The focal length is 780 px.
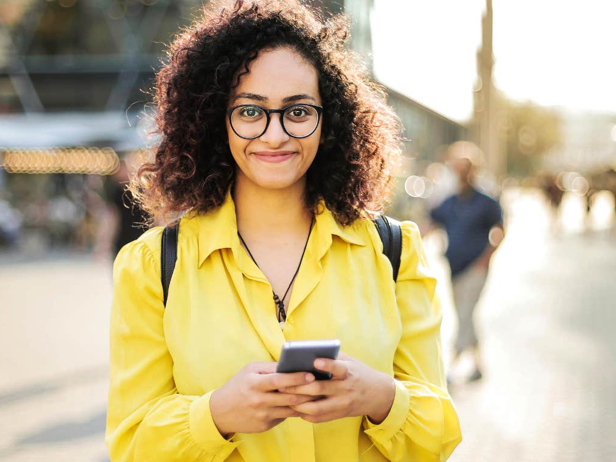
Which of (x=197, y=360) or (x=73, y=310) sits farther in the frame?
(x=73, y=310)

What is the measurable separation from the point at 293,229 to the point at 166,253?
14.8 inches

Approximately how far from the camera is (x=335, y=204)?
7.10 ft

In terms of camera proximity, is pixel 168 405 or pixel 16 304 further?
pixel 16 304

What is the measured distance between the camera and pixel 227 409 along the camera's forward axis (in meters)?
1.74

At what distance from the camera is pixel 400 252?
212cm

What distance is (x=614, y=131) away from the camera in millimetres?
50435

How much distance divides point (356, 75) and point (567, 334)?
26.4ft

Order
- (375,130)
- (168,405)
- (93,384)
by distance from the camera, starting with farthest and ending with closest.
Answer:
(93,384)
(375,130)
(168,405)

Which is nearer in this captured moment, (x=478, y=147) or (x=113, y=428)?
(x=113, y=428)

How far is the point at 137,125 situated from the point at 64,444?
3.20 m

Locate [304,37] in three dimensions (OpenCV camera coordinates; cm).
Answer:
(-1, -51, 205)

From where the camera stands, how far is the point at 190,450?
182 centimetres

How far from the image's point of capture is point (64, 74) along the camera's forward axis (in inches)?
1302

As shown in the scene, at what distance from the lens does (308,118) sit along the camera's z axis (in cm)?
203

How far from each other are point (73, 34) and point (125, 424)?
33.7 m

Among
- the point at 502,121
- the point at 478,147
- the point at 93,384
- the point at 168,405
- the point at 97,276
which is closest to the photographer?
the point at 168,405

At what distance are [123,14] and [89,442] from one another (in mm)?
29932

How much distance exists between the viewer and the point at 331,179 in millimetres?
2176

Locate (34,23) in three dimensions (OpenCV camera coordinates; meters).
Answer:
(-11.61, -8.83, 33.05)

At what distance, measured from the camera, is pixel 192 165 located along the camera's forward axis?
2.14m

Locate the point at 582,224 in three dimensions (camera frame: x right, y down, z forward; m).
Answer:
(10.84, -0.24, 31.16)

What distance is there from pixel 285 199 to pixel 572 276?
14044 mm
